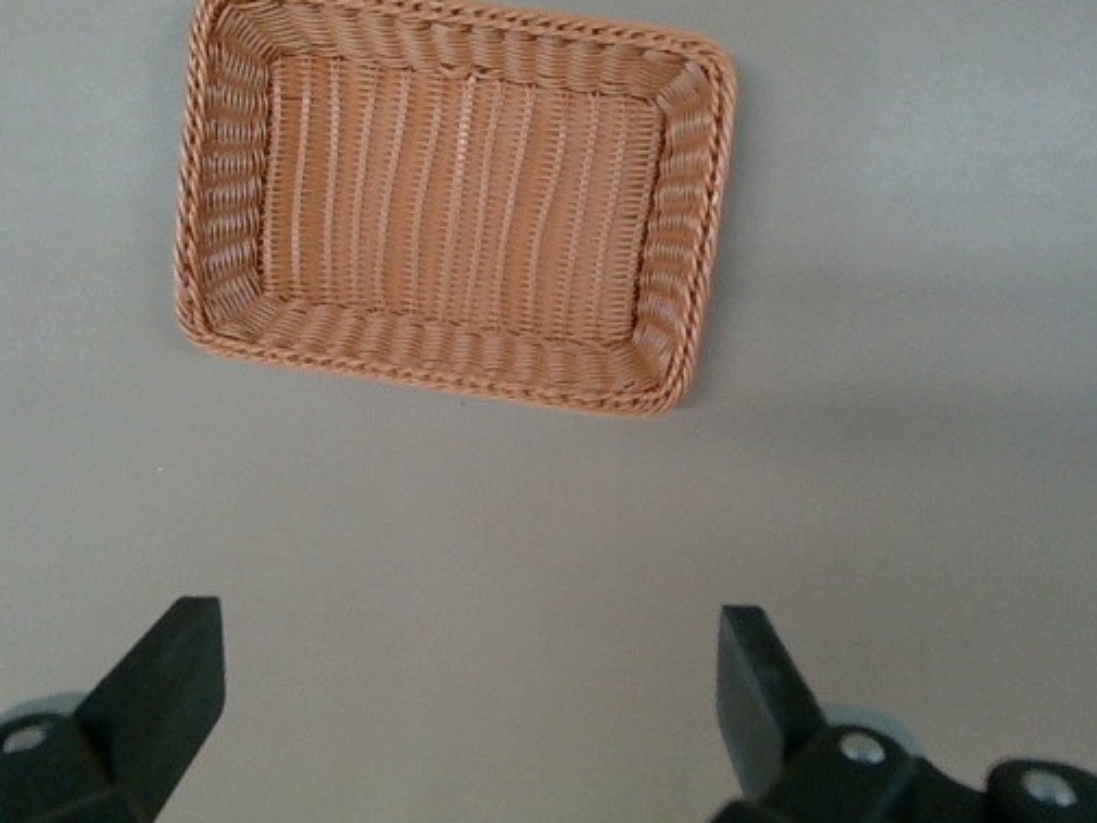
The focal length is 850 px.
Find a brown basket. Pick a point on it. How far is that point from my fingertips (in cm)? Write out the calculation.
Where the fingertips would meet: at (472, 650), depth ≈ 16.4 cm
Brown basket: at (442, 192), depth ≈ 59.5 cm
Ahead = object depth - fingertip depth = 59.5 - 16.4 = 43.1 cm
Right of the fingertips ≈ -4.7 cm
Down from the fingertips ≈ -16.0 cm
Total distance = √(ahead² + right² + down²) = √(43.1² + (-4.7)² + (-16.0)²) = 46.2 cm
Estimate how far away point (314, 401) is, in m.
0.625
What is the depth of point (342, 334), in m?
0.589
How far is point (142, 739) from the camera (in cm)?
11.9
